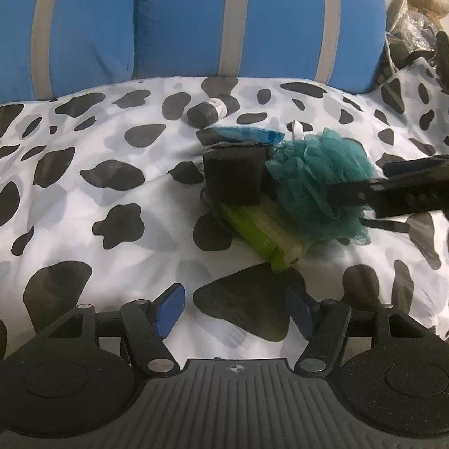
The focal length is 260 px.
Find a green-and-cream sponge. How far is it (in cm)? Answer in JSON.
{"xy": [262, 235], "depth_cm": 25.0}
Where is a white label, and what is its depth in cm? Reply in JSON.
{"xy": [220, 108], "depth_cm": 38.2}
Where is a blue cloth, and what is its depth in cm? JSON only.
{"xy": [245, 135], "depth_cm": 28.2}
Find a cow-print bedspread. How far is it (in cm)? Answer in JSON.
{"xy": [65, 193], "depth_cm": 25.6}
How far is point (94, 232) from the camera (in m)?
0.248
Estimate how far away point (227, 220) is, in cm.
27.5
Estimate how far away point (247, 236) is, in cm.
26.1
